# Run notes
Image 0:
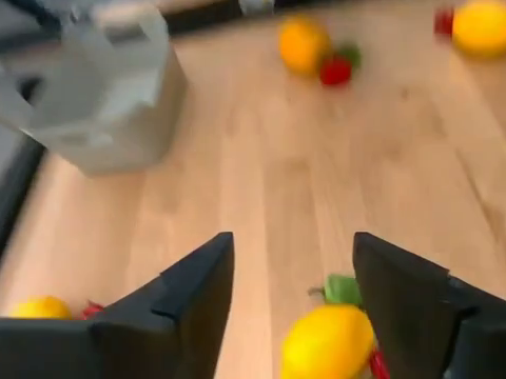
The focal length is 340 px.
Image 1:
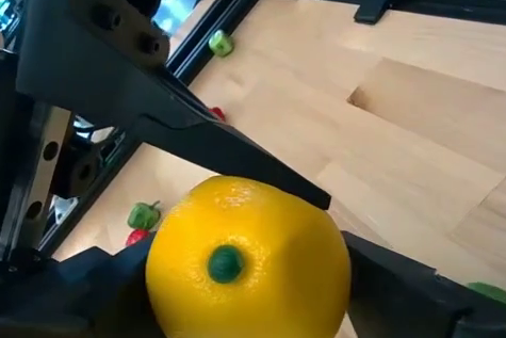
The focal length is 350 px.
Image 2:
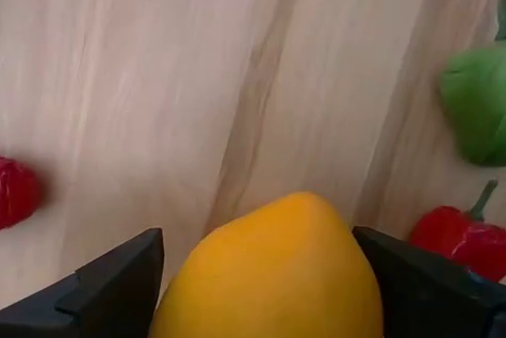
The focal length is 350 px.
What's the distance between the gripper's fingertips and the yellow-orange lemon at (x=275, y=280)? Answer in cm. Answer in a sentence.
The yellow-orange lemon at (x=275, y=280) is located 3.7 centimeters from the end effector's fingertips.
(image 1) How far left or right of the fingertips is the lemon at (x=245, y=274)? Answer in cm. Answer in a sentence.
The side offset from the fingertips to the lemon at (x=245, y=274) works out to 0.6 centimeters to the left.
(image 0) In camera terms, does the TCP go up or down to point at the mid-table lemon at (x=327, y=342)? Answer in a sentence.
To aim directly at the mid-table lemon at (x=327, y=342), the end effector must shift, in its own camera frame, down.
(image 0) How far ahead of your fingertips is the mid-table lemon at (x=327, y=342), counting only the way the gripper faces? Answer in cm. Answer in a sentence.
The approach-axis offset between the TCP and the mid-table lemon at (x=327, y=342) is 7.6 centimeters.
